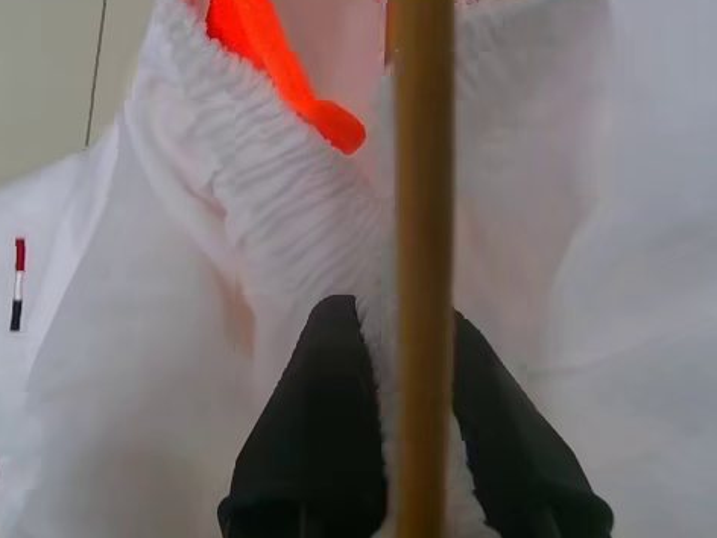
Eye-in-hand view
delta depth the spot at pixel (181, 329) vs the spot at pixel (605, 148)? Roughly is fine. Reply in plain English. 0.03 m, approximately.
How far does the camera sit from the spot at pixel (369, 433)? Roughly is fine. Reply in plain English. It's about 0.06 m away.
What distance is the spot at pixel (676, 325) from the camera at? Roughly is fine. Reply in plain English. The camera is 0.16 m from the spot at pixel (676, 325).
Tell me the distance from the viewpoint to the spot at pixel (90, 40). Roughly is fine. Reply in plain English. I'd estimate 0.26 m.
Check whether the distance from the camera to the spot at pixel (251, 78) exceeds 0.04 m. yep
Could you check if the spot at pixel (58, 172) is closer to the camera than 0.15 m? nope
